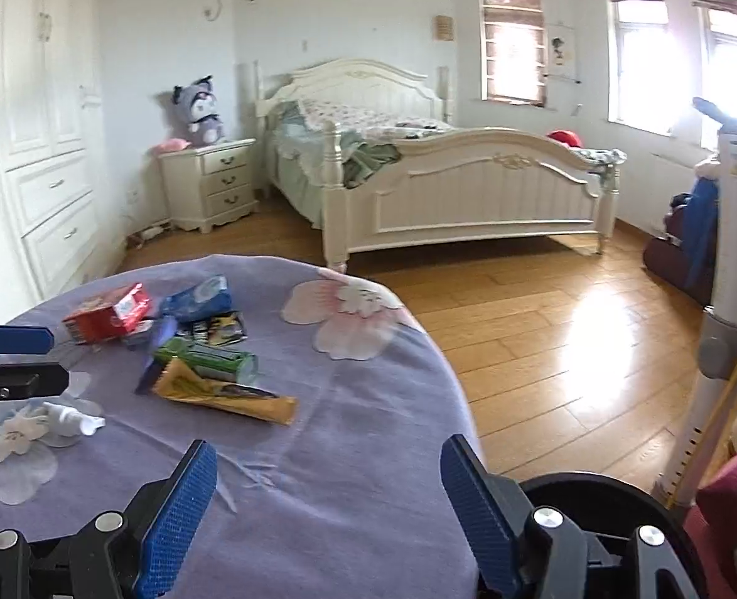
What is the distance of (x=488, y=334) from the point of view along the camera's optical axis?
52.84 inches

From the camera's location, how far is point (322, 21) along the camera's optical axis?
280.4 centimetres

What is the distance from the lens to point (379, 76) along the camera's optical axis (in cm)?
316.9

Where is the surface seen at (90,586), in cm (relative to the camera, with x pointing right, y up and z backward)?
(-4.8, -4.9, -4.0)

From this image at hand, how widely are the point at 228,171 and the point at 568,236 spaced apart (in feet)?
7.901

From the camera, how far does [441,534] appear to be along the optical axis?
158mm

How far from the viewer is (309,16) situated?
2.742 meters

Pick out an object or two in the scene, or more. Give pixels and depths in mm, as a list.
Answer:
- black bin (607,497): 285 mm

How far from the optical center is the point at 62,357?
289mm

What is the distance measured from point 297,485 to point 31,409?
0.246 m

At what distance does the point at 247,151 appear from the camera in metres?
2.635

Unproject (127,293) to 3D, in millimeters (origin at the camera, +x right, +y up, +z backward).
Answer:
(-222, 11, -309)

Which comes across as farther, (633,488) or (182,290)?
(182,290)

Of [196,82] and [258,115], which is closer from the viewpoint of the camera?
[196,82]

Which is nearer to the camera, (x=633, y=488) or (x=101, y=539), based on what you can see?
(x=101, y=539)

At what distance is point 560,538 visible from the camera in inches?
2.43

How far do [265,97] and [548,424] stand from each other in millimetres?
3185

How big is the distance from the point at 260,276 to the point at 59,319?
9.86 inches
